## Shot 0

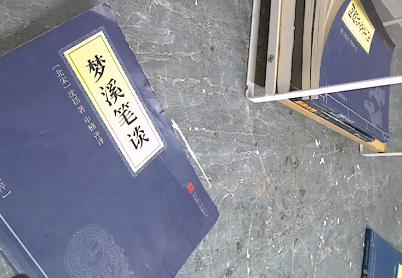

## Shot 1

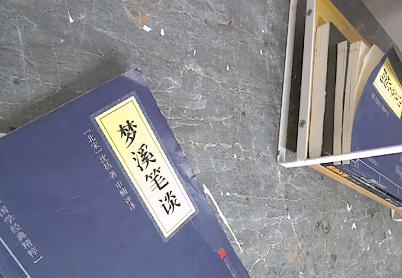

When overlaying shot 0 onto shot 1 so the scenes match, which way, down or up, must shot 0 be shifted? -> down
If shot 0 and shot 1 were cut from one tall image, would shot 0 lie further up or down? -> down
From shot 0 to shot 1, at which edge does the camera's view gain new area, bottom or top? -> top
